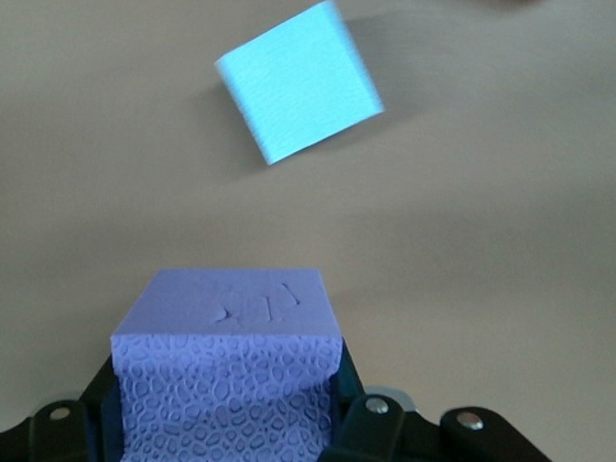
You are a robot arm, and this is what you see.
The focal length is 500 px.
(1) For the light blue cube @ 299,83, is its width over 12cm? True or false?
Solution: False.
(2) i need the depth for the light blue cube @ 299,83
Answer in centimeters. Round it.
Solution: 24cm.
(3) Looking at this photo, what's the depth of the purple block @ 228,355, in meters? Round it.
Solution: 0.12m.
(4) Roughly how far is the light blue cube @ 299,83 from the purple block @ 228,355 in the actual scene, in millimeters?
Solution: 151mm.
